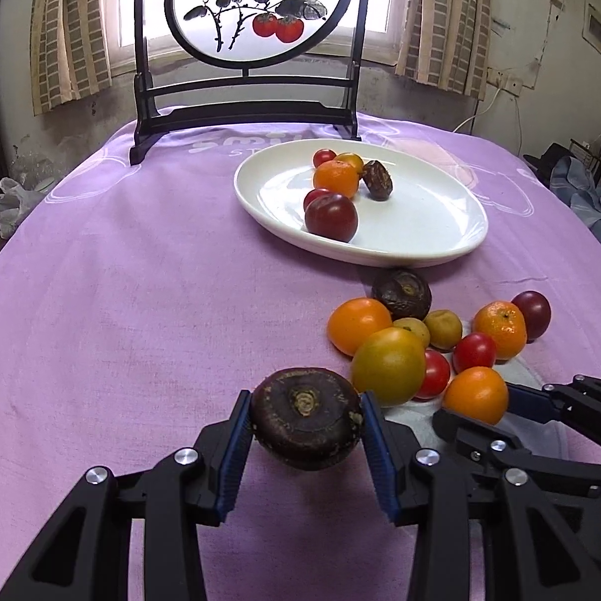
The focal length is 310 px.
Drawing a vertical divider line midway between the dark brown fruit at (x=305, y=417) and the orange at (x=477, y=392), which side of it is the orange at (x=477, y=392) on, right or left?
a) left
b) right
b
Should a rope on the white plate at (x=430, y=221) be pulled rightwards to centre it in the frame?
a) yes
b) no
b
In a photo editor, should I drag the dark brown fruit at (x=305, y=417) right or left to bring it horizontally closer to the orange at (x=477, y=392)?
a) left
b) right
b
